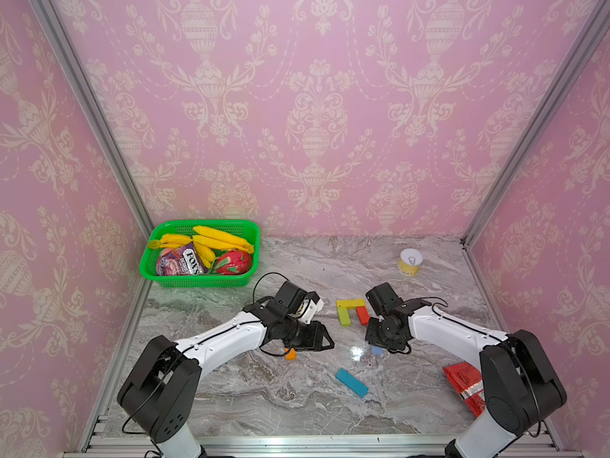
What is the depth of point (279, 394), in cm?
87.4
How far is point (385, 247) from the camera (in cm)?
122.1
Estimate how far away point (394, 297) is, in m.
0.754
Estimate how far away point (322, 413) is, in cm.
84.4
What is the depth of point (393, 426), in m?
0.823
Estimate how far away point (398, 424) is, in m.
0.828
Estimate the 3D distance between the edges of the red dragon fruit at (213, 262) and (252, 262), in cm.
12.6
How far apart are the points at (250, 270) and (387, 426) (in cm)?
58.3
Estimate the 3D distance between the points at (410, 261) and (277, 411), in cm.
63.6
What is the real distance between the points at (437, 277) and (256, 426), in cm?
75.9
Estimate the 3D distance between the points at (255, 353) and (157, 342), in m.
0.487
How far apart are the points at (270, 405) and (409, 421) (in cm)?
35.8
